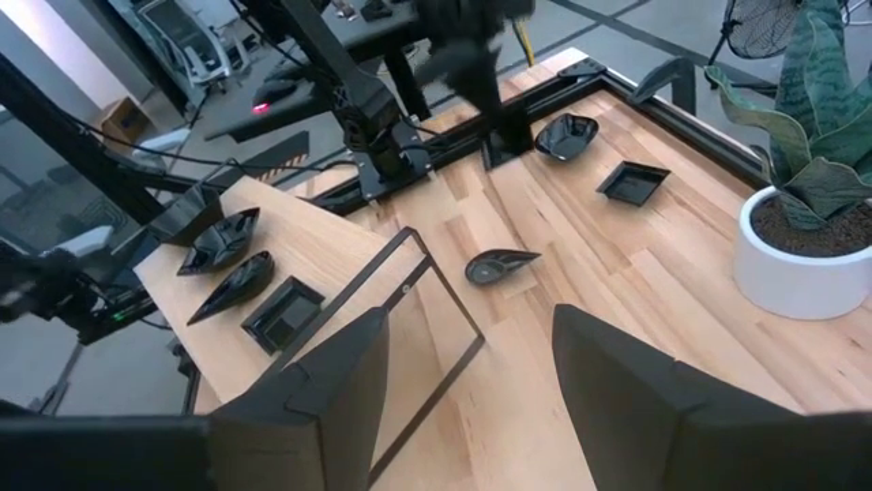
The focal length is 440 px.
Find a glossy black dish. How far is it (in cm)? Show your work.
Position in the image: (222, 244)
Opposite edges: (181, 264), (253, 228)
Apparent span = √((253 − 181)² + (264 − 228)²) = 80 px
Physical span ≈ 9.0 cm
Depth = focal length × physical span ÷ apparent span = 440 × 9.0 ÷ 80 = 49.5 cm
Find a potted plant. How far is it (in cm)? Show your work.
Position in the image: (804, 243)
Opposite edges: (785, 54), (821, 317)
Apparent span = √((821 − 785)² + (317 − 54)²) = 265 px
Physical span ≈ 20.9 cm
Depth = focal length × physical span ÷ apparent span = 440 × 20.9 ÷ 265 = 34.7 cm
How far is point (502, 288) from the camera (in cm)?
51.2
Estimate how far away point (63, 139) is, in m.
0.567
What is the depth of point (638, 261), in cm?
46.7
